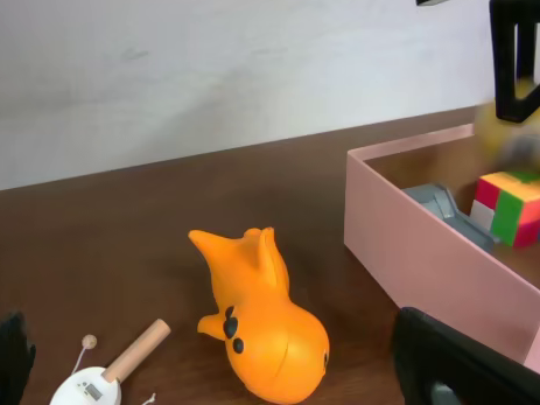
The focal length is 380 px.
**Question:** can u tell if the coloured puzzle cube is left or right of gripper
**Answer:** right

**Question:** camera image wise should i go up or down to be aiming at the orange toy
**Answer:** down

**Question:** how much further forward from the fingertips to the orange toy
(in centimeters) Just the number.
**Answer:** 9.5

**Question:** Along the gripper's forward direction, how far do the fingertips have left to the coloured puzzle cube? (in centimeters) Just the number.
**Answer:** 21.4

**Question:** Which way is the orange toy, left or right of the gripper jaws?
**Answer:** right

